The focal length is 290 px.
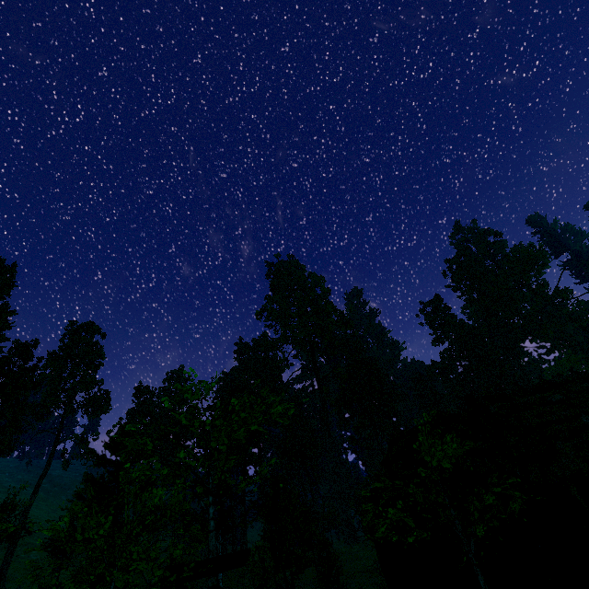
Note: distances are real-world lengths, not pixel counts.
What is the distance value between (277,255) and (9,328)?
151 ft

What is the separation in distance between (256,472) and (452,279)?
57689 mm

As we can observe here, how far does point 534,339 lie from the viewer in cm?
5634

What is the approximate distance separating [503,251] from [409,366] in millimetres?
35827

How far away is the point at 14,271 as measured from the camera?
38.6 m

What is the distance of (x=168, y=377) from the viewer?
2263 inches

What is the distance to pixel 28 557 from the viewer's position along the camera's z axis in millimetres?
40312

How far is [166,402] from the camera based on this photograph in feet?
56.9

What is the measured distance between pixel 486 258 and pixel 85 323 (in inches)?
3418

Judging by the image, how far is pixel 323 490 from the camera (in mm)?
75688

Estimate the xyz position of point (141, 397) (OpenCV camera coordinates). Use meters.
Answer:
(-25.15, 16.84, 48.34)

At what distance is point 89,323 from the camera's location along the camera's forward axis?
45.2 meters

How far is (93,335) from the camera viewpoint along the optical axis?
152ft

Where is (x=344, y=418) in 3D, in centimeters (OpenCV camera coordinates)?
(864, 2132, 5072)

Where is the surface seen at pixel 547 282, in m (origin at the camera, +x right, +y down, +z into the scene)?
(53.80, -2.45, 62.72)

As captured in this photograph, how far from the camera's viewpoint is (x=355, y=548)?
35375 millimetres
